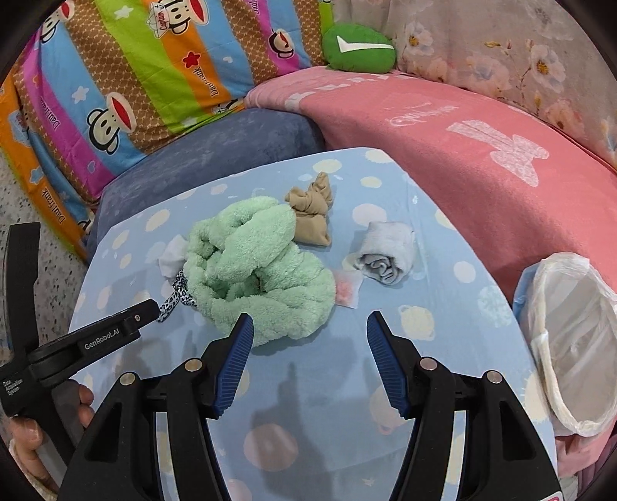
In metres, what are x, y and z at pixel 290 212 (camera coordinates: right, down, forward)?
(-0.017, -0.041, 0.209)

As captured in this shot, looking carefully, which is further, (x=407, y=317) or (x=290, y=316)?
(x=407, y=317)

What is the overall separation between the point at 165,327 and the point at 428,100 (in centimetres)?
78.3

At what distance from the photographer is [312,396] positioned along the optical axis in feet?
0.591

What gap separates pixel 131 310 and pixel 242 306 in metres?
0.091

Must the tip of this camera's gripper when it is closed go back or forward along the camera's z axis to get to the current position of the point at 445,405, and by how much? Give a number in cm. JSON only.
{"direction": "back", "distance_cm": 7.4}

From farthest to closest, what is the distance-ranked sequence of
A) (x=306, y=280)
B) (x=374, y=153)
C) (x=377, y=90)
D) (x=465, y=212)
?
1. (x=377, y=90)
2. (x=374, y=153)
3. (x=465, y=212)
4. (x=306, y=280)

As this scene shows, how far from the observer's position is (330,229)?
297 mm

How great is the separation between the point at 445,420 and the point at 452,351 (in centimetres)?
16.5

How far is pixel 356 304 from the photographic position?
227mm

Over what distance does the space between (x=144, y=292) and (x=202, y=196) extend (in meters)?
0.208

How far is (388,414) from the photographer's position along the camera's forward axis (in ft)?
0.523

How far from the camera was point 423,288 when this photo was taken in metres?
0.227

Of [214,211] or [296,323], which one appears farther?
[214,211]

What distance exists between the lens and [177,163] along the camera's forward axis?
57.5 cm

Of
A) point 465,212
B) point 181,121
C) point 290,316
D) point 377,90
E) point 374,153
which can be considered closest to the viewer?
point 290,316

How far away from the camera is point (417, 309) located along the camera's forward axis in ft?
0.702

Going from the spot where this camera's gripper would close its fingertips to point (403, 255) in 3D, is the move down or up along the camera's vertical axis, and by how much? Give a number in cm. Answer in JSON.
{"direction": "up", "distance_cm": 4.0}

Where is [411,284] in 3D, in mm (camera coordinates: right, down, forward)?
(106, 26, 233)

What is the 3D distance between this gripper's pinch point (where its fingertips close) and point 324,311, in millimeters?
74

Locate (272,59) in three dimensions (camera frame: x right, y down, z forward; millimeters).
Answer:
(-157, -831, 726)

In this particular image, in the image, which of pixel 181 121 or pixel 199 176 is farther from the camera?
pixel 181 121

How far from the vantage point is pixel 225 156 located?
0.562 metres

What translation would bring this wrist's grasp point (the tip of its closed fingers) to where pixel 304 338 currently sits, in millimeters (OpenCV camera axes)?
(-6, 38, 86)

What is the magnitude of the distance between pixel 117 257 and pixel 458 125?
0.745 m

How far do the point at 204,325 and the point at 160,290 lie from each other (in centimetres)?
10.0

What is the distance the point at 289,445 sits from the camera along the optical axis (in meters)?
0.154
